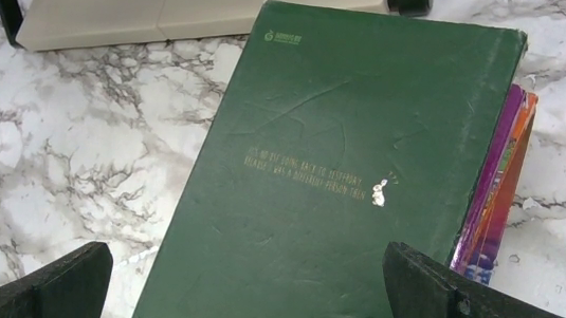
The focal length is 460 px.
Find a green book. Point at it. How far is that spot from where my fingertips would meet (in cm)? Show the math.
Where the fingertips would meet: at (243, 251), depth ≈ 14.9 cm
Green book: at (341, 162), depth ≈ 23.8 cm
Ahead = object depth - fingertip depth = 23.8 - 14.9 = 8.9 cm
Right of the fingertips ≈ 4.6 cm
Down from the fingertips ≈ -3.5 cm
Straight-line distance = sqrt(ahead^2 + right^2 + down^2) = sqrt(8.9^2 + 4.6^2 + (-3.5)^2) = 10.6 cm
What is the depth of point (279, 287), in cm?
23.3
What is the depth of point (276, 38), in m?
0.274
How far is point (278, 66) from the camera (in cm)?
26.8
